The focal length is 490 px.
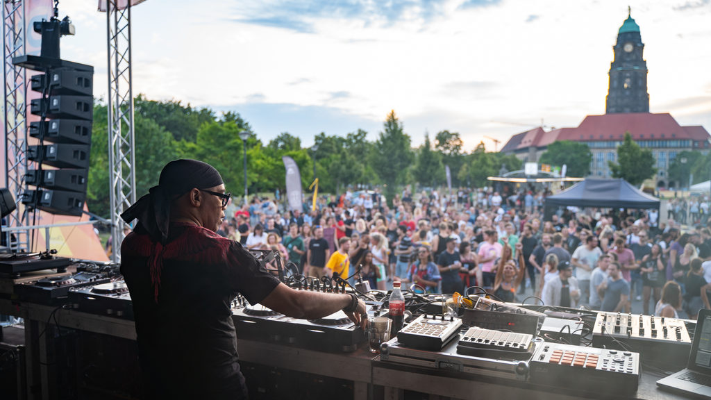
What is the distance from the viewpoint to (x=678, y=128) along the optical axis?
77.6 meters

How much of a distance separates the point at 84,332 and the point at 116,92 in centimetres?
344

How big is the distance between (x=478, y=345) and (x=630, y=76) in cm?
9149

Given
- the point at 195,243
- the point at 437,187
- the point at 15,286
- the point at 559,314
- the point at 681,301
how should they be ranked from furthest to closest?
1. the point at 437,187
2. the point at 681,301
3. the point at 15,286
4. the point at 559,314
5. the point at 195,243

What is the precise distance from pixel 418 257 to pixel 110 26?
191 inches

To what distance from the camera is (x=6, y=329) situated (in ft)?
15.0

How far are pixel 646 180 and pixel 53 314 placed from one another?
226 feet

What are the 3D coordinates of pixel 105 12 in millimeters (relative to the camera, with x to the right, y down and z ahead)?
(-3430, -2574, 6707)

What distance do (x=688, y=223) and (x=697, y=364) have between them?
81.8ft

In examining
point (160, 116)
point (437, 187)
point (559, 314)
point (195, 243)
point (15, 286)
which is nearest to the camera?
point (195, 243)

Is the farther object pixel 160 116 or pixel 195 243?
pixel 160 116

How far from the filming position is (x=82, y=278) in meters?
3.70

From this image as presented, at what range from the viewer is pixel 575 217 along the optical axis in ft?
56.2

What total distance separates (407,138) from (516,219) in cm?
2582

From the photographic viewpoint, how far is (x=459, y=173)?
60.3 m

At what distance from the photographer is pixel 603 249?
9.07 meters

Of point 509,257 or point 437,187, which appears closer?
point 509,257

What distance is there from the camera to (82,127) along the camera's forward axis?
5629 mm

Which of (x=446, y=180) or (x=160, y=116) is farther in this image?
(x=446, y=180)

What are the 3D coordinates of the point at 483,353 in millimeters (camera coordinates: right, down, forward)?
(545, 652, 2084)

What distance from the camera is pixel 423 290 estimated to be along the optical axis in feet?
11.2

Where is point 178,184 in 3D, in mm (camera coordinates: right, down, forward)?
(-689, -61, 1908)

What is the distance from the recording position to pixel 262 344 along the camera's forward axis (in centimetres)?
257
